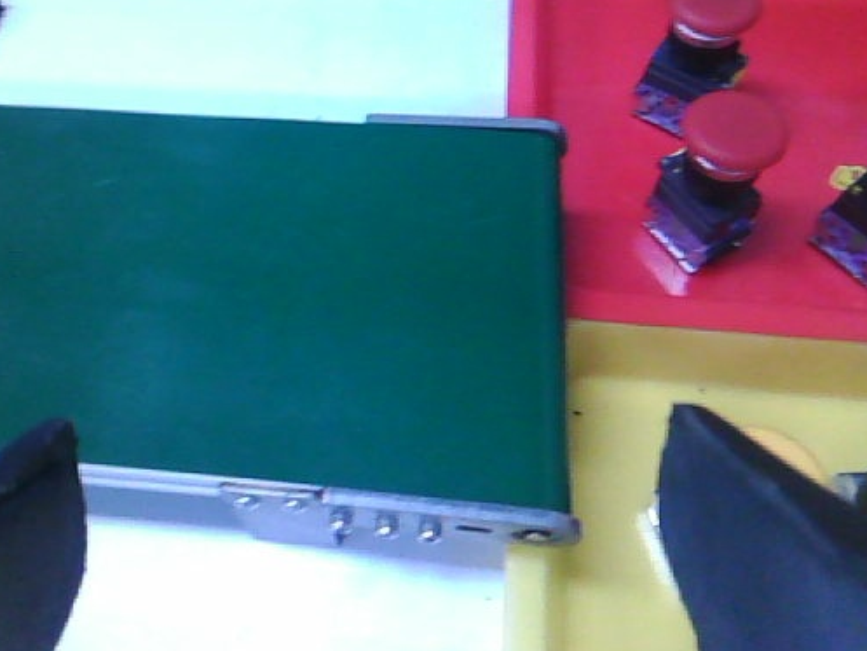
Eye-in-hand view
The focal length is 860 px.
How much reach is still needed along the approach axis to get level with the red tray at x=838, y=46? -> 34.9 cm
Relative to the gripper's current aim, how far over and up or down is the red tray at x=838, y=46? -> 23.3 cm to the right, then 1.1 cm up
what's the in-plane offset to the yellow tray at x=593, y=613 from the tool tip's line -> 7.8 cm to the right, then 16.3 cm down
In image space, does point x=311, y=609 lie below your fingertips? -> yes
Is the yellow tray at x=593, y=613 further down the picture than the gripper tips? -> yes
